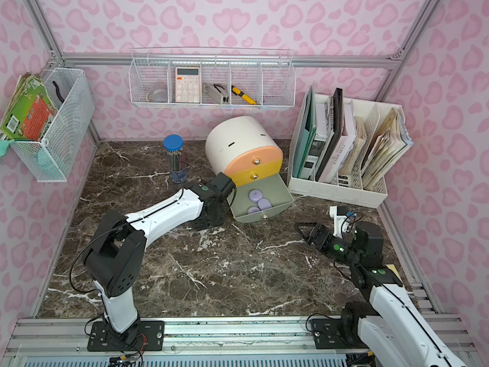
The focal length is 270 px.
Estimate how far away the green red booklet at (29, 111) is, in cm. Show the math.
Edge pixels: (15, 139), (43, 83)
Actual size ≈ 17.5 cm
Size in the image = √((43 - 15)² + (139 - 83)²) = 63 px
Depth = focal length · actual size / size in the image = 270 · 17.5 / 63 = 75.0 cm
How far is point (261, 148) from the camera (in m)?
0.861
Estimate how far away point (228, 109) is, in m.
1.167
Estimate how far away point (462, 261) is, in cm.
77.1
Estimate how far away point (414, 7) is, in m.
0.859
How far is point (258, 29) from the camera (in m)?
0.913
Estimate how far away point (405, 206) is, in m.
0.993
